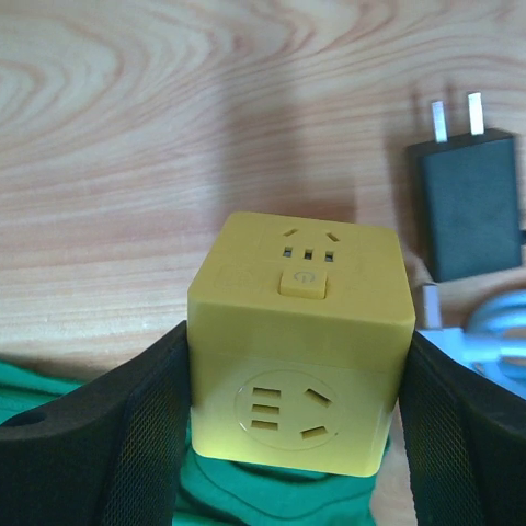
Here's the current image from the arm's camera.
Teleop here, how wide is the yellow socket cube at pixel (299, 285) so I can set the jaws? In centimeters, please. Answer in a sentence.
The yellow socket cube at pixel (299, 285) is roughly 5.6 centimeters across.
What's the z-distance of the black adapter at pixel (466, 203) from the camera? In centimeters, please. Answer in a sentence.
In camera coordinates, the black adapter at pixel (466, 203) has a depth of 16.4 centimeters.
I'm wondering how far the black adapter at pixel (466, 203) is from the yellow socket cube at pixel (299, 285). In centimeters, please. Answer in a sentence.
The yellow socket cube at pixel (299, 285) and the black adapter at pixel (466, 203) are 7.7 centimeters apart.
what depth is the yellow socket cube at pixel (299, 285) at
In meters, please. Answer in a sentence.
The distance between the lens and the yellow socket cube at pixel (299, 285) is 0.121 meters.
